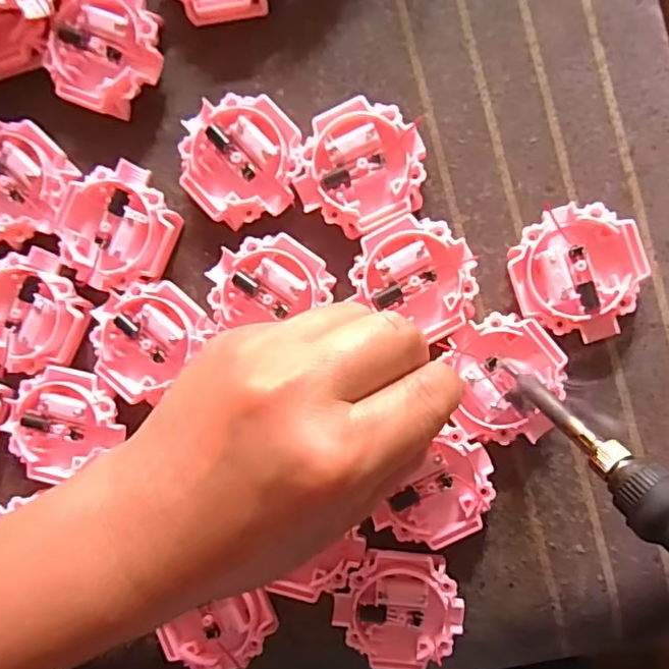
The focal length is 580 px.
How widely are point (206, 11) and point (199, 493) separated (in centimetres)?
21.5

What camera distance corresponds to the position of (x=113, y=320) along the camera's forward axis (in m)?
0.270

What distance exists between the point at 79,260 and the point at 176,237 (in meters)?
0.044

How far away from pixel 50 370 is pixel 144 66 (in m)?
0.141

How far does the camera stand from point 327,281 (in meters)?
0.259

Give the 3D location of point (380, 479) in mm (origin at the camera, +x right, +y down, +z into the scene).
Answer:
(14, 44, 169)

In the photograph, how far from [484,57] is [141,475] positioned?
0.220 meters

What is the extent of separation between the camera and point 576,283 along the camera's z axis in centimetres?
23.2

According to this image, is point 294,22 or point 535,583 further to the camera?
point 294,22

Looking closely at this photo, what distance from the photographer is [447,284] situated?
25.0 cm

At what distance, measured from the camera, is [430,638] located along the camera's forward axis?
23.6cm

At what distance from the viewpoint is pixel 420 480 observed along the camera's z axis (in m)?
0.236

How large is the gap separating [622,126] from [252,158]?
6.21 inches

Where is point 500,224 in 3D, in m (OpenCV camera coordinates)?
(0.073, -0.046, 0.254)

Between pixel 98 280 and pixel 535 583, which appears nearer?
pixel 535 583

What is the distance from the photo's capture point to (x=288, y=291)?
0.255 meters

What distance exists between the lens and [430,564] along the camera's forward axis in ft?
0.771

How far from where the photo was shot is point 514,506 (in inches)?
9.51

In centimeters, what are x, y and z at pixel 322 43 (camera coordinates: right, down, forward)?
(-0.3, -12.7, 27.8)

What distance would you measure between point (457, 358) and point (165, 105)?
0.178m
